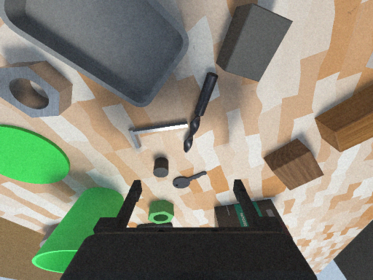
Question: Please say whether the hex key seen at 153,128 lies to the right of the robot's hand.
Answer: no

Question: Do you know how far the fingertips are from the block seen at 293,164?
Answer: 13.4 cm

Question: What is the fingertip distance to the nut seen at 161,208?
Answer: 11.2 cm

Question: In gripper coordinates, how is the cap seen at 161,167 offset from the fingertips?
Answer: left by 3.1 cm, up by 0.5 cm, forward by 2.5 cm

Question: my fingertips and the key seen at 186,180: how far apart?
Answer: 6.4 cm

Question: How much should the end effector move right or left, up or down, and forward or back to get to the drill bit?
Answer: right by 1.3 cm, up by 7.8 cm, forward by 1.7 cm

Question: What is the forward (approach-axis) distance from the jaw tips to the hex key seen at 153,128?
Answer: 2.4 cm

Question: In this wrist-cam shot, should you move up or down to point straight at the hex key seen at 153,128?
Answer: up

